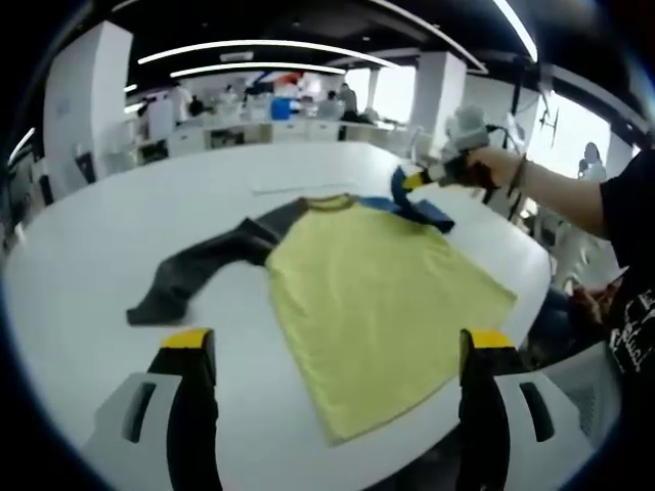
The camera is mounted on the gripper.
Operator: Camera-to-surface at [191, 159] range?
Robot: Estimated at 74.8 cm.
Operator: Compute the depth of the surface at [400, 356] in camera coordinates.
Robot: Close to 21.2 cm.
Operator: What depth does the camera see the surface at [348, 288] at?
Robot: That's 29.0 cm.
